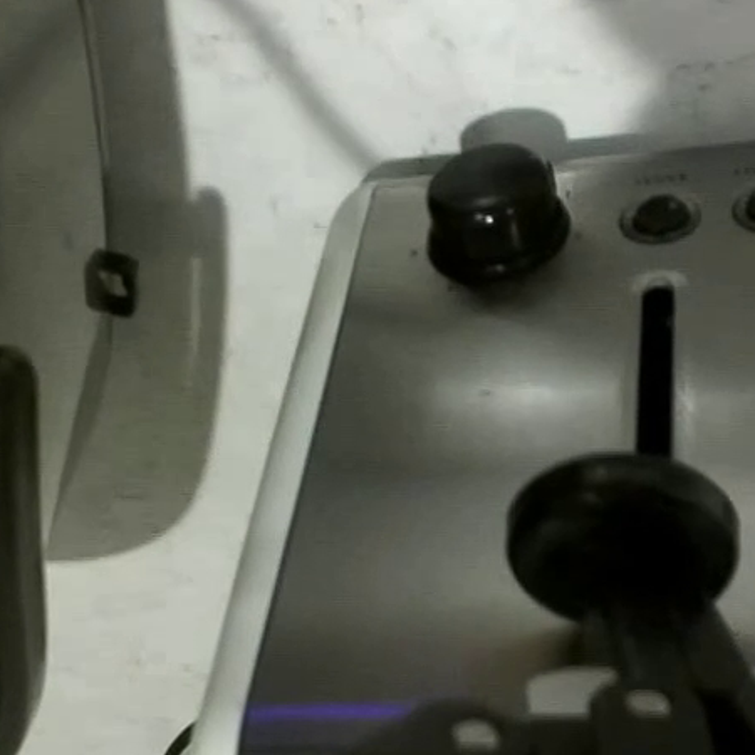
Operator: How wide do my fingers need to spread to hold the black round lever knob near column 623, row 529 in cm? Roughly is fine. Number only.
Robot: 3
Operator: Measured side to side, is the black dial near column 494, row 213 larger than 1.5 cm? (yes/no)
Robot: yes
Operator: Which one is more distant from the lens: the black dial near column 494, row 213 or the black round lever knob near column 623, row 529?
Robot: black dial
